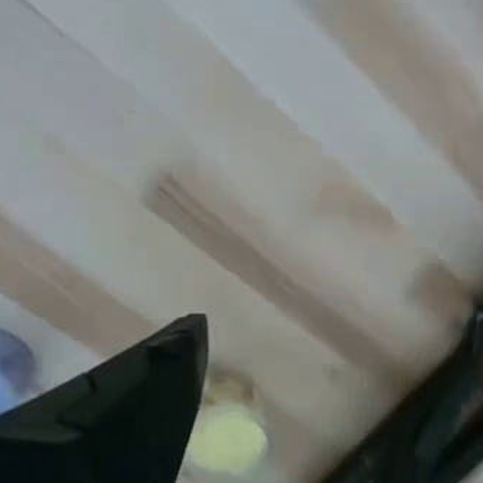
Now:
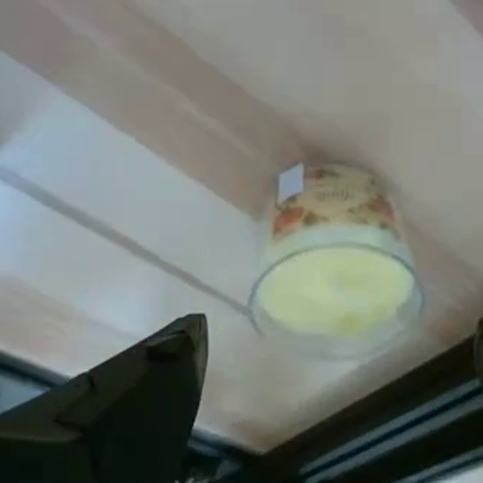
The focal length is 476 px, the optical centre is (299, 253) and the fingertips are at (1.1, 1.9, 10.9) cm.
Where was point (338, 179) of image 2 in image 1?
[226, 383]
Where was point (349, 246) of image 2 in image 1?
[228, 416]
